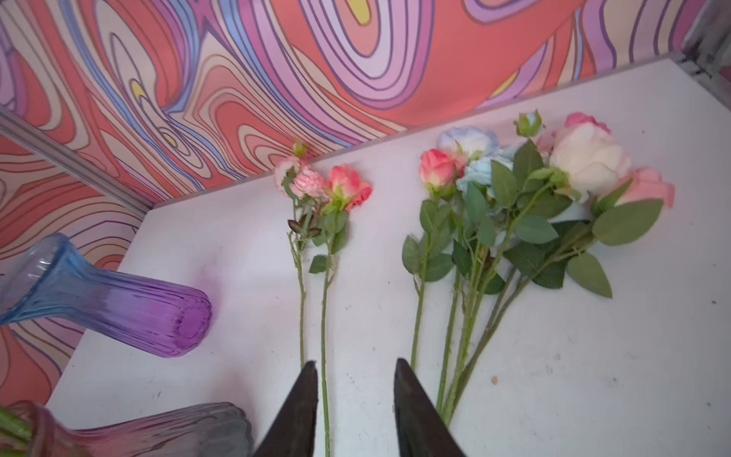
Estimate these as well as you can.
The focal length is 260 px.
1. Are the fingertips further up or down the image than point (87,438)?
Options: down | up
up
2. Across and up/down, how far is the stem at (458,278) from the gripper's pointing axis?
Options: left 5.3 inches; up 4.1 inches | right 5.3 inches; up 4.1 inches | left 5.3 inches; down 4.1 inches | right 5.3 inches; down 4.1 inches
right 5.3 inches; down 4.1 inches
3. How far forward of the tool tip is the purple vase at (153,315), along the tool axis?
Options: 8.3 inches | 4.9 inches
8.3 inches
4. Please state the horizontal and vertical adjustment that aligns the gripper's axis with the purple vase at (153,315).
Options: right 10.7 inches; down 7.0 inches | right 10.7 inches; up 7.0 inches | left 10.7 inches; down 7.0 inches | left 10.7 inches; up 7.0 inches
left 10.7 inches; down 7.0 inches
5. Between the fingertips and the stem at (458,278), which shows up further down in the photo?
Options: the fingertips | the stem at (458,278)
the fingertips
